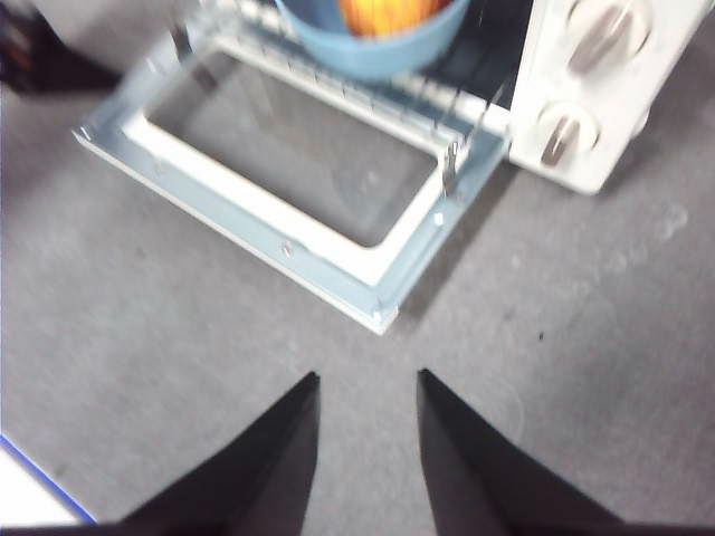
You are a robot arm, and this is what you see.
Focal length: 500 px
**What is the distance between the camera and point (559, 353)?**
0.331m

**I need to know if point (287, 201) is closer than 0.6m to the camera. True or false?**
True

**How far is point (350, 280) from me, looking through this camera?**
0.332m

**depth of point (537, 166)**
0.348m

